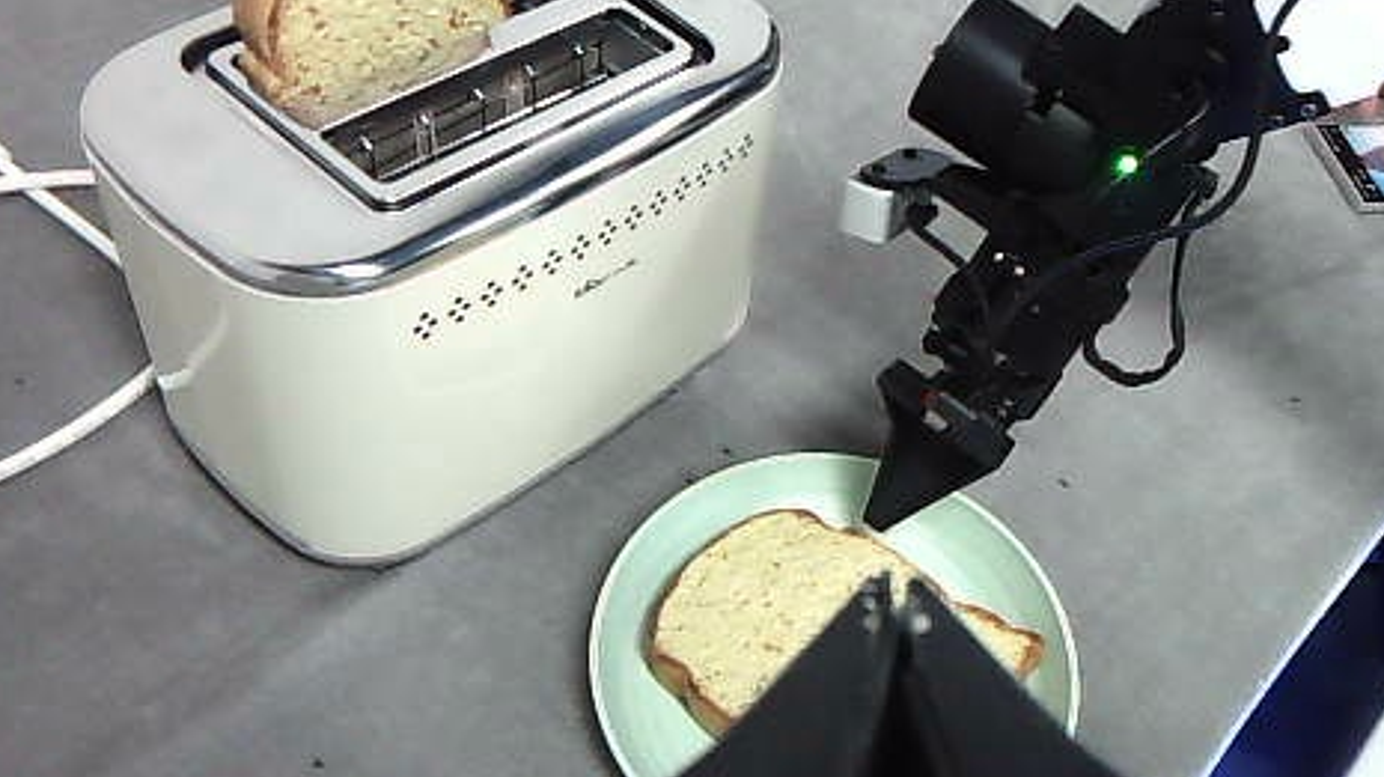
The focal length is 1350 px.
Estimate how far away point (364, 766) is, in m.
0.51
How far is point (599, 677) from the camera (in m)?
0.53
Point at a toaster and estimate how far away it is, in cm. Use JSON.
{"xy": [412, 302], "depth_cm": 45.4}
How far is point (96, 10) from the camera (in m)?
0.77
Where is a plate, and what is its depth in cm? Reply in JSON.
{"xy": [953, 540], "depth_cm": 59.8}
